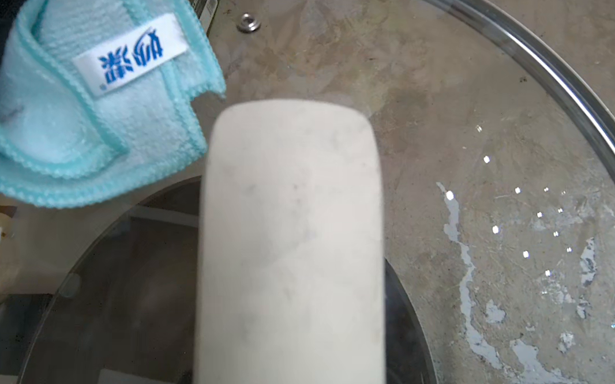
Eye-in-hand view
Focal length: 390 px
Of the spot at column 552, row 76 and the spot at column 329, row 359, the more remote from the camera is the spot at column 552, row 76.
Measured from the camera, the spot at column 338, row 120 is 8.7 centimetres away.
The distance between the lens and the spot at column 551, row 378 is 28.3 centimetres.
